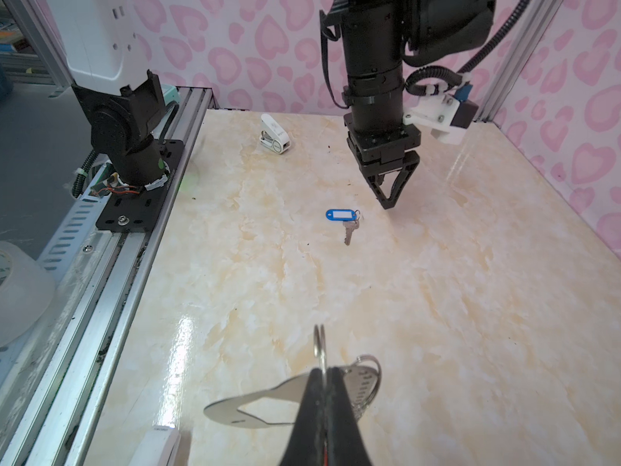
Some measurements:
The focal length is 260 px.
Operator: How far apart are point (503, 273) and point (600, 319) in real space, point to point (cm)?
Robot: Around 12.6 cm.
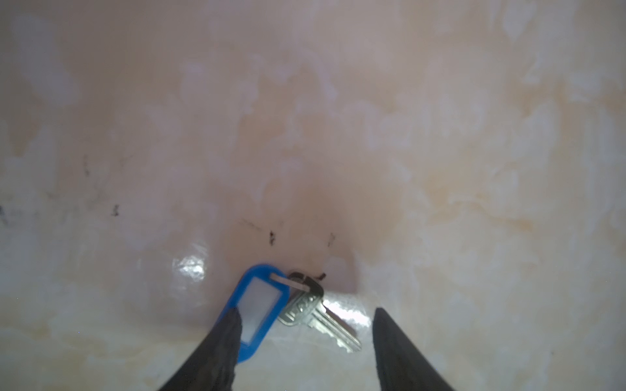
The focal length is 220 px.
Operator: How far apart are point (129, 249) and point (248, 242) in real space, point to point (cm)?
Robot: Around 4.5 cm.
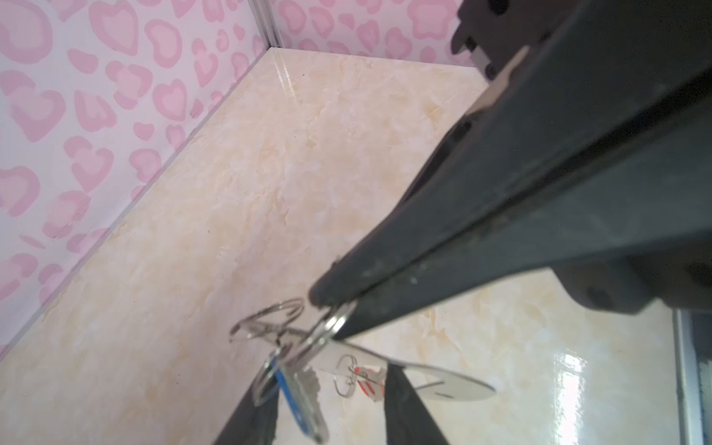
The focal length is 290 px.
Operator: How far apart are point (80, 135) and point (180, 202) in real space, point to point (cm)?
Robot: Around 16.7 cm.
